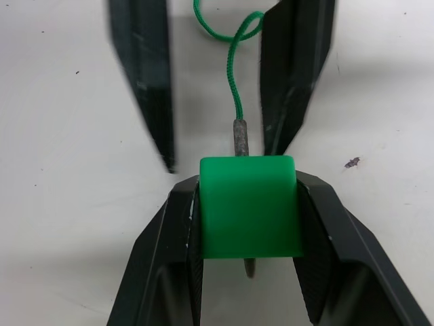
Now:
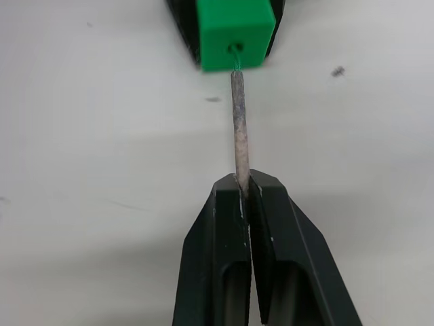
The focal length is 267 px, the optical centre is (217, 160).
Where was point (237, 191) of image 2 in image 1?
on the gripper
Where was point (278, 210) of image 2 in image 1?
on the gripper
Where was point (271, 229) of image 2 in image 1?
on the gripper
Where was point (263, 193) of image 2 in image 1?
on the gripper
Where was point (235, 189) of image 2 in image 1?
on the gripper
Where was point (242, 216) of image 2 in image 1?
on the gripper
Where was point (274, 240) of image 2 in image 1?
on the gripper
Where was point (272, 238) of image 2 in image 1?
on the gripper
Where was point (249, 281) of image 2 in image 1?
on the gripper
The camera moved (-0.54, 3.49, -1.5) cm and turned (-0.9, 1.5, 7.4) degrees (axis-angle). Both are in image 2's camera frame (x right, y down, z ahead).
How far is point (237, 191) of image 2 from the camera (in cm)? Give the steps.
Same point in image 1: it moves with the camera, so can't triangulate
Depth ≈ 7.5 cm
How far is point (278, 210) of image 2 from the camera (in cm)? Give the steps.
Same point in image 1: it moves with the camera, so can't triangulate
Depth ≈ 6.9 cm
